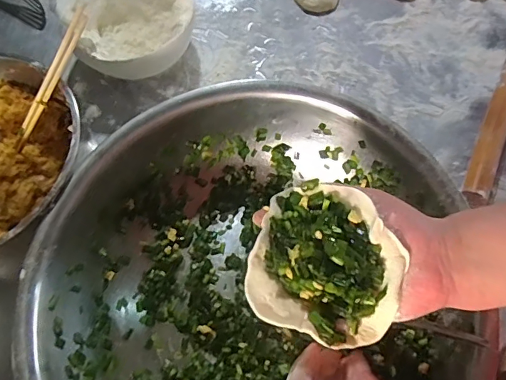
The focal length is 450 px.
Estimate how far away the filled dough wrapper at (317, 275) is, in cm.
32.0
